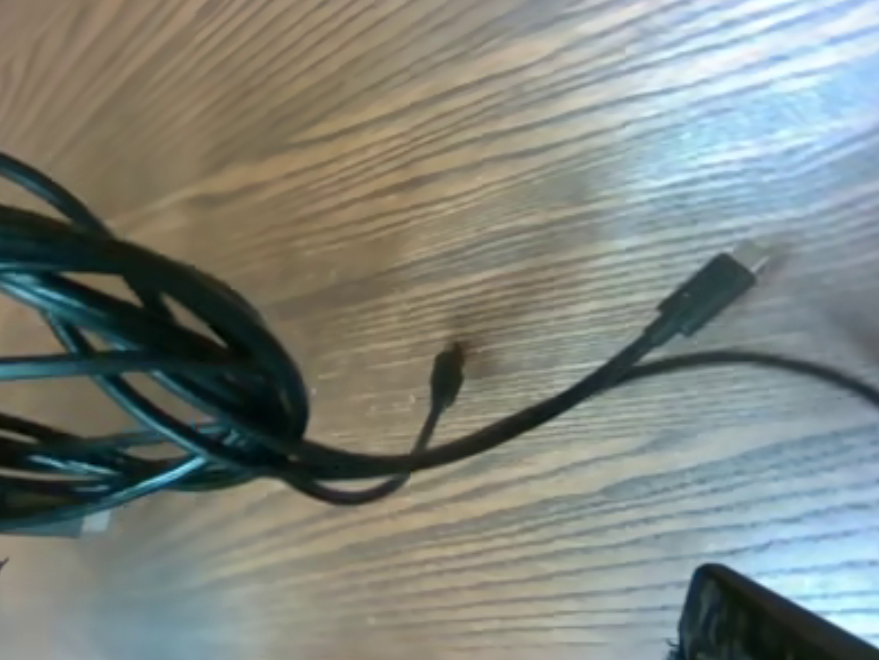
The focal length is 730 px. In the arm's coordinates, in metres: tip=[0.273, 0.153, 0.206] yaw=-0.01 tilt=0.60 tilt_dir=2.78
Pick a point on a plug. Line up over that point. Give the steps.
Plug: at (716, 286)
Where the gripper would land: (647, 313)
Gap right in the image ≈ 0.022 m
Gap up in the image ≈ 0.013 m
Image right, in the arm's axes = (cos(yaw), sin(yaw)) = (cos(-0.01), sin(-0.01)) = (1.000, -0.010)
Image up, in the arm's axes = (-sin(yaw), cos(yaw)) = (0.010, 1.000)
Move = gap right × image right + gap up × image up = 0.022 × (1.000, -0.010) + 0.013 × (0.010, 1.000) = (0.022, 0.013) m
New position = tip + move = (0.273, 0.153) + (0.022, 0.013) = (0.295, 0.166) m
Length of the move = √(0.022² + 0.013²) = 0.026 m
Lined up before the move (within 0.02 m)? 0.026 ≥ 0.02, so no
